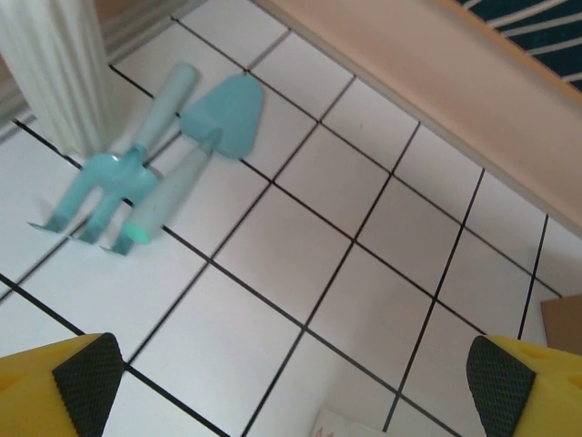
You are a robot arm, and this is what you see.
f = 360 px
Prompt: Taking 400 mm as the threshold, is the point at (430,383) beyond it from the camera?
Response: no

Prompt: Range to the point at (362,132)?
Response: 41.6 cm

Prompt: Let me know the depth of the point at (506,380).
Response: 7.9 cm

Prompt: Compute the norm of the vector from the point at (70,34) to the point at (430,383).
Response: 37.8 cm

